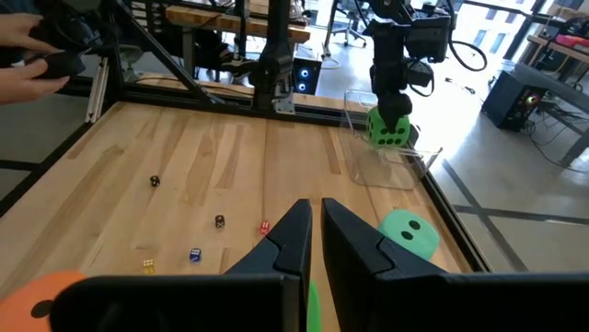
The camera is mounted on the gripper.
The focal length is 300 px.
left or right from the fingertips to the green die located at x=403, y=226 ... Right.
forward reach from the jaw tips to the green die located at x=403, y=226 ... 0.278m.
